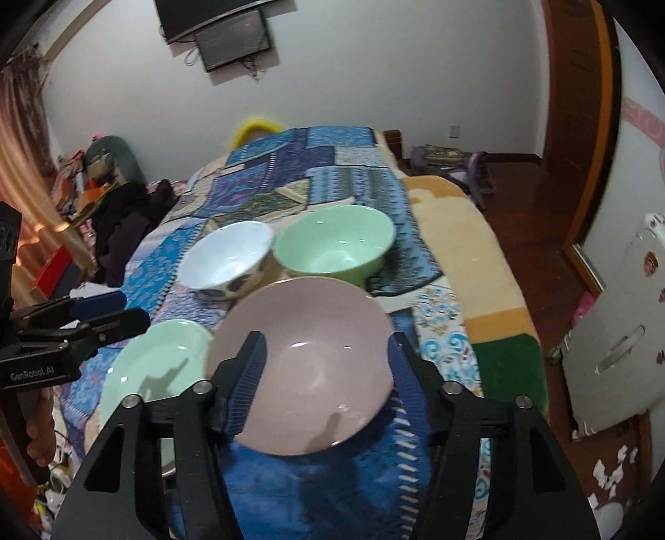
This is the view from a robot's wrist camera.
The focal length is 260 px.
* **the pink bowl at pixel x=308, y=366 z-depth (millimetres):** 220
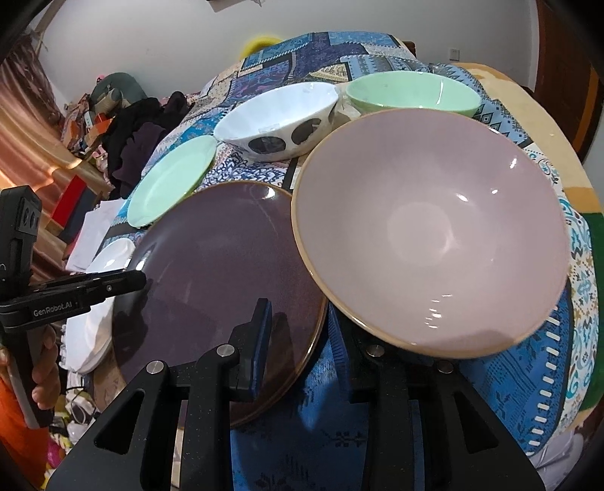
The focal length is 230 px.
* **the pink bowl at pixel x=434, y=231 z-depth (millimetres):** 125
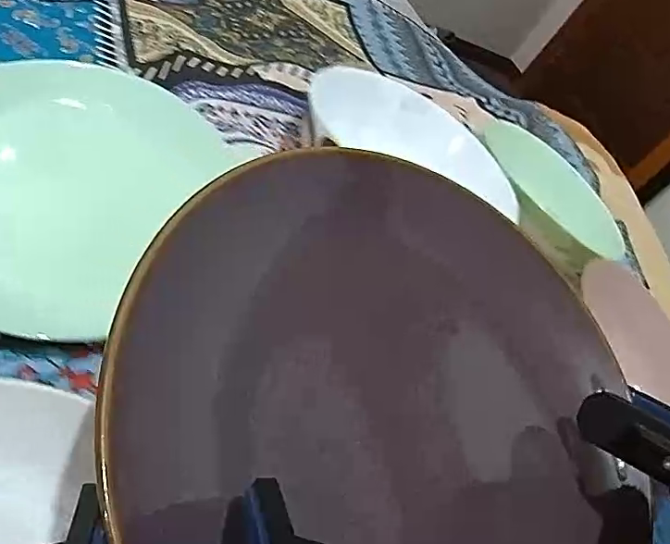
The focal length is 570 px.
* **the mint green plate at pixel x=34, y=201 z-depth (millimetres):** 228
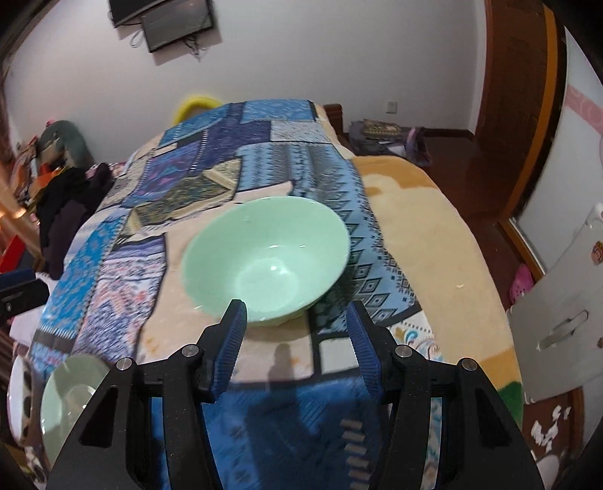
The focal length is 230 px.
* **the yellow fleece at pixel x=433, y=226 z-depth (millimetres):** 177
